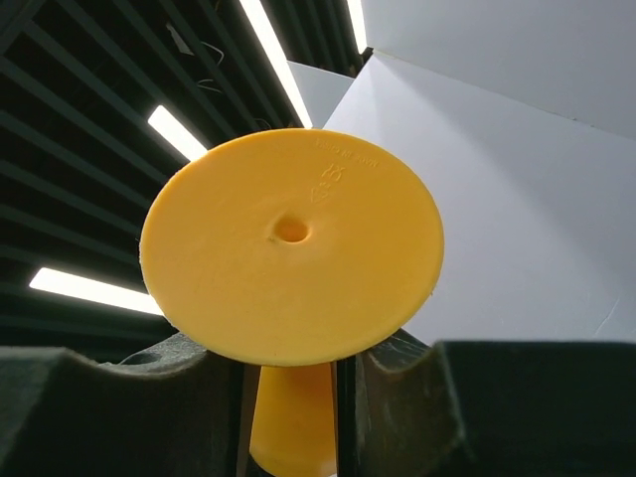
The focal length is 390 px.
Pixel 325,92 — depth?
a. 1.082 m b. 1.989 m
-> a.
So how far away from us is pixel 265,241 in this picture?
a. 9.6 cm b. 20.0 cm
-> a.
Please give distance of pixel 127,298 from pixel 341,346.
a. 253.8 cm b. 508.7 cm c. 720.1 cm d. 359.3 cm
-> a.
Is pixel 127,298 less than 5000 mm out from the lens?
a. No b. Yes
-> b.
